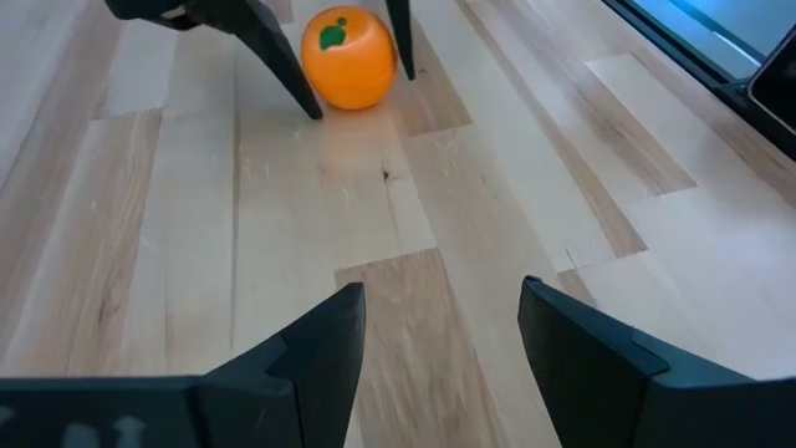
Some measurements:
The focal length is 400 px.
In the wrist view, how should the gripper be shifted to sit in line with the fruit seen at (348, 56)?
left by 3.8 cm, up by 6.8 cm

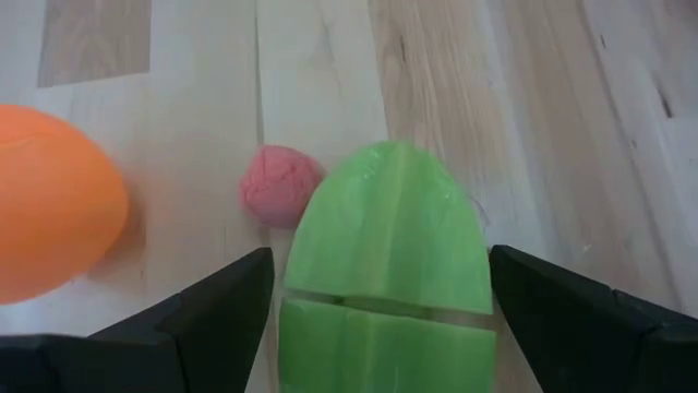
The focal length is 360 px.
In the wrist view, how should the gripper be shifted to sit in line with the small red-pink berry seen at (281, 187)?
left by 2.9 cm, up by 2.5 cm

